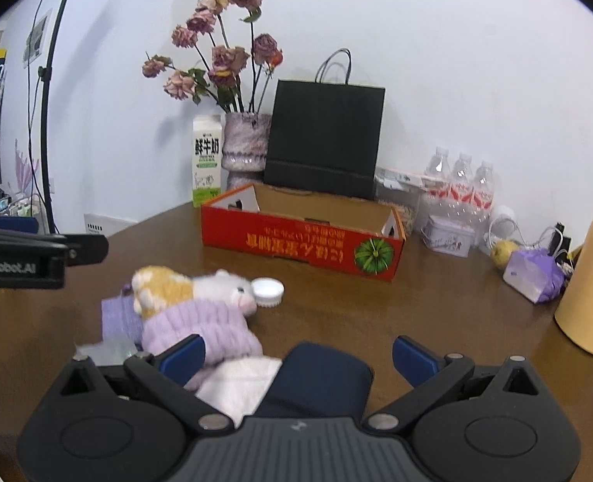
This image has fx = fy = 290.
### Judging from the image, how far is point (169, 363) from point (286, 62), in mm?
Around 791mm.

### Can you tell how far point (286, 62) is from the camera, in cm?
Around 67.6cm.

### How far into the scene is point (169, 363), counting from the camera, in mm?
Around 91mm.

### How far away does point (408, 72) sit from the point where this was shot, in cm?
Around 59.7cm.

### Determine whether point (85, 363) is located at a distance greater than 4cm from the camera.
Yes.

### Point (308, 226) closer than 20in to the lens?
Yes.

